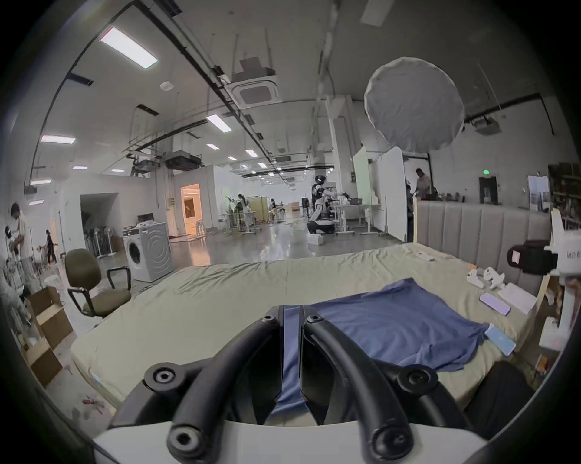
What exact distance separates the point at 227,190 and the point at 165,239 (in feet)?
18.38

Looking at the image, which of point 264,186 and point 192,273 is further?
point 264,186

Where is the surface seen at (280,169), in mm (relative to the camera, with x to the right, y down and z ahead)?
(-504, -3036, 7814)

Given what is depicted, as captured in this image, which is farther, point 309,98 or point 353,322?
point 309,98

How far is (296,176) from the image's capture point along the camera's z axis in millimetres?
7759

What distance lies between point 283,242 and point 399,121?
11.297 feet

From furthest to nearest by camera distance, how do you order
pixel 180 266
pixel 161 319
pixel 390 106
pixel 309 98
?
pixel 309 98 → pixel 180 266 → pixel 390 106 → pixel 161 319

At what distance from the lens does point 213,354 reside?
39.5 cm

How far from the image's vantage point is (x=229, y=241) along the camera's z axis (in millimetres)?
4914

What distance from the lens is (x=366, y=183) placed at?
3.98m

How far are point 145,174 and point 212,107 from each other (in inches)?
177.15

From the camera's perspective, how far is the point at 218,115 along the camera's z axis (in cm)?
355.0

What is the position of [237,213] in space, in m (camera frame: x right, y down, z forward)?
(-2.066, -0.762, 6.414)

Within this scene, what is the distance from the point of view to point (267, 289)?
820 mm

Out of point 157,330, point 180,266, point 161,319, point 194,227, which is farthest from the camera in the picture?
point 194,227

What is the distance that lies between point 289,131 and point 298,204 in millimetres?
3711

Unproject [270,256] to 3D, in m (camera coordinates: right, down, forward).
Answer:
(-0.362, 0.439, 3.135)

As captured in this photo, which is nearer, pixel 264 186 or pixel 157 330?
pixel 157 330

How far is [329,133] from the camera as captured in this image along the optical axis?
6.74 m

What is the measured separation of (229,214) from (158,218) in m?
3.37

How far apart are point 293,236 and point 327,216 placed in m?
1.10

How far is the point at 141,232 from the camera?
1830 millimetres

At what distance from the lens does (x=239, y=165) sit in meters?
7.60
